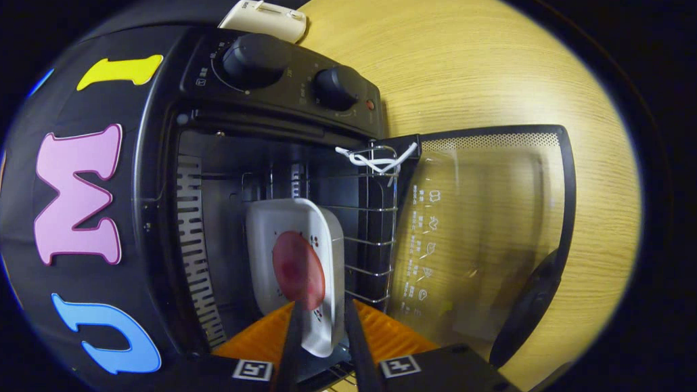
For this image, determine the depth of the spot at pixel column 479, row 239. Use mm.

About 142 millimetres.

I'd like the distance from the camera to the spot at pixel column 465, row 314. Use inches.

Close to 5.3 inches.

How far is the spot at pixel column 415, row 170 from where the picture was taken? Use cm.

About 18.0 centimetres.

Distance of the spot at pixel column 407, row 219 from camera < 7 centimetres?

No

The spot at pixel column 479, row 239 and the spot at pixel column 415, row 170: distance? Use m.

Around 0.084 metres, point to point.

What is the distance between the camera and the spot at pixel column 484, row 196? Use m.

Maybe 0.144 metres.

